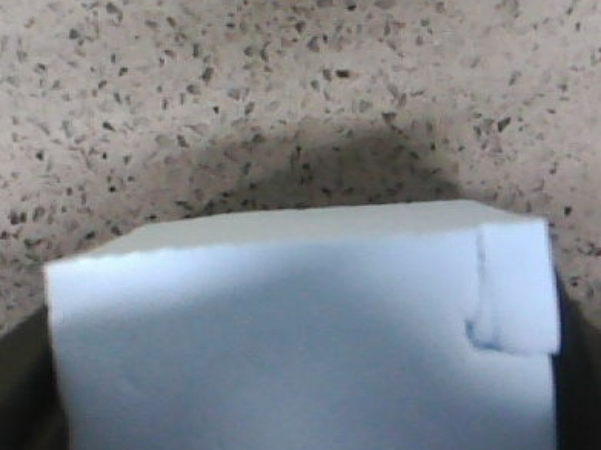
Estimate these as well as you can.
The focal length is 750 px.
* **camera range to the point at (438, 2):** 147 mm
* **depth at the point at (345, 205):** 150 mm
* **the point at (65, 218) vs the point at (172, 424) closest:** the point at (172, 424)
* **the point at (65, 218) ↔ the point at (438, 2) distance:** 86 mm
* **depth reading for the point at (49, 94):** 150 mm
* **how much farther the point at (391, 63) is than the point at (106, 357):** 59 mm
